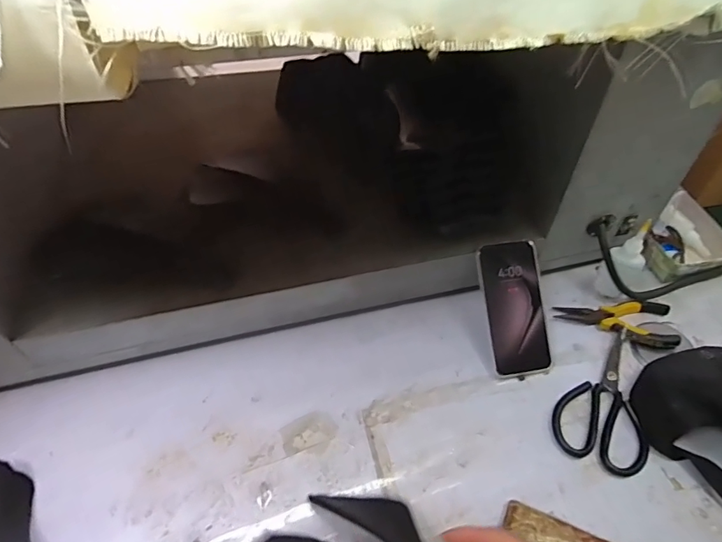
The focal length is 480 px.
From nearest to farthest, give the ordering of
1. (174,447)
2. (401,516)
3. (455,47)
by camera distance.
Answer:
(455,47)
(401,516)
(174,447)

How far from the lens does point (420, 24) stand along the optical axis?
0.297 m

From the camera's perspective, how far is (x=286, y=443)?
529mm

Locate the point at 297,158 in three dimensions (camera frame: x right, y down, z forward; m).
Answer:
(-0.084, -0.153, 0.658)

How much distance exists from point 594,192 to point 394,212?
24.3 centimetres

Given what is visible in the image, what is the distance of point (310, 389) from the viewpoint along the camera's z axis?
1.857 ft

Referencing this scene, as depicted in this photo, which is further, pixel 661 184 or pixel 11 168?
pixel 11 168

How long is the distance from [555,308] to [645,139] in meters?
0.240

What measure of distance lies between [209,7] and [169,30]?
0.090 ft

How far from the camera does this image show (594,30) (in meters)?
0.305

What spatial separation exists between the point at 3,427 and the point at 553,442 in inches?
23.35

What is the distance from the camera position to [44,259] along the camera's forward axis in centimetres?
54.2

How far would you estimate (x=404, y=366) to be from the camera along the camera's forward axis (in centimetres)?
58.0

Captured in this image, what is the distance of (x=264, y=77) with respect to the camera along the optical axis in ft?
2.475

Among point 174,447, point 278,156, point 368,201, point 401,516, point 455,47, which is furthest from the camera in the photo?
point 278,156

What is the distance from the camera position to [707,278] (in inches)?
25.39

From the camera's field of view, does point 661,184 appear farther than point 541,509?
Yes

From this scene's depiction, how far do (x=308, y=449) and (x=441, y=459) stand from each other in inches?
5.71

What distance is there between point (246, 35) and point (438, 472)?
17.34 inches

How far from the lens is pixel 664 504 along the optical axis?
471 mm

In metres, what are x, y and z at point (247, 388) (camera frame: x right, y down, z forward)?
(-0.130, 0.137, 0.571)

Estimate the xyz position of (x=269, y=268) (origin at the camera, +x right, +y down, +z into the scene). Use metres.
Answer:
(-0.107, -0.003, 0.580)

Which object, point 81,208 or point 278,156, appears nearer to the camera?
point 81,208
